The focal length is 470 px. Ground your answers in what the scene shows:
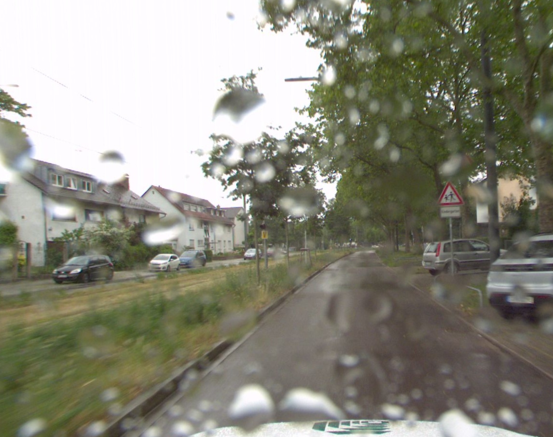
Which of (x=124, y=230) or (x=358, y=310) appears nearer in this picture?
(x=358, y=310)

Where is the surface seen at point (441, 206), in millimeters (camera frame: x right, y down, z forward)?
(4997, -333, 13444)

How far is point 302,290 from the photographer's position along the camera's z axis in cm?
1591

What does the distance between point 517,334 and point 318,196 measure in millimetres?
29285

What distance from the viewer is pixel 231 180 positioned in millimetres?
14520

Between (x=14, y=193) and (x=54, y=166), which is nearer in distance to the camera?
(x=14, y=193)

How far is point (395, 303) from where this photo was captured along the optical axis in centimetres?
1170

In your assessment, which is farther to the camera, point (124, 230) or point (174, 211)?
point (174, 211)

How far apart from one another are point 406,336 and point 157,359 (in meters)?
3.94

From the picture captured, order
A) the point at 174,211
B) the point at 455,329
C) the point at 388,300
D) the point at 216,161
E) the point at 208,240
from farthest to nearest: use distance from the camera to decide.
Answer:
1. the point at 208,240
2. the point at 174,211
3. the point at 216,161
4. the point at 388,300
5. the point at 455,329

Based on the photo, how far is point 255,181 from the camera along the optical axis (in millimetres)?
15441

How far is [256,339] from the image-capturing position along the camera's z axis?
7.83m

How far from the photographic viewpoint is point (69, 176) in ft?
148

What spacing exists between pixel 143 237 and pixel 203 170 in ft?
104

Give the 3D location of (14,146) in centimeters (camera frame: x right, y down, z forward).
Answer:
(-2704, -730, 5476)

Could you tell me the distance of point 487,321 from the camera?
8.48 meters

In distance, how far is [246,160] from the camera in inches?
609

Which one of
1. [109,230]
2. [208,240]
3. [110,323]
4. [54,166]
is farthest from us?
[208,240]

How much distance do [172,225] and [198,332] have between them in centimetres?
6355

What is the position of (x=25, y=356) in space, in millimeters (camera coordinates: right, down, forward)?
(-3118, 1748, 6410)

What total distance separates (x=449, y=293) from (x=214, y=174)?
302 inches

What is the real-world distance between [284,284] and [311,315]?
5.18m

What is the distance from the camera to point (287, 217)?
70.8ft
